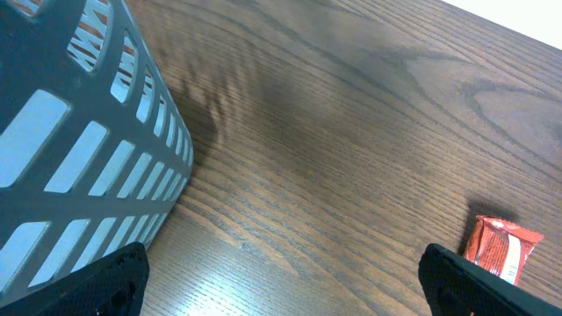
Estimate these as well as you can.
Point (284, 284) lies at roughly 260 millimetres from the camera.
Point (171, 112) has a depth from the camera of 188 millimetres.
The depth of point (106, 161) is 123 millimetres.
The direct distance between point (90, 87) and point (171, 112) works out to 91 millimetres.
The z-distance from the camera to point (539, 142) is 302 millimetres.
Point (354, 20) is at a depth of 322 millimetres.
